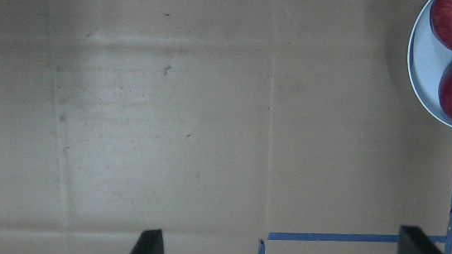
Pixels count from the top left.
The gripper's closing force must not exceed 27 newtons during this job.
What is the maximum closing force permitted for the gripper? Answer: The maximum permitted closing force is 27 newtons.
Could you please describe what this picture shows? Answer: The picture shows a mostly bare, pale surface with faint creases and small dark marks, viewed from above with dark gripper tips at the bottom edge.
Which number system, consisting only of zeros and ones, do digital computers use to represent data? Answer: The binary system.
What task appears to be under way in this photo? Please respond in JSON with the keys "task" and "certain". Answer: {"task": "unclear; possibly handling items on a tabletop with a gripper", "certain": false}
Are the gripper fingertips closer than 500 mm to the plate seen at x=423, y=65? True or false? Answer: True.
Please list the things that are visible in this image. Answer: A pale creased surface, a light-coloured dish holding dark red items, strips of blue tape and two dark gripper tips are visible.
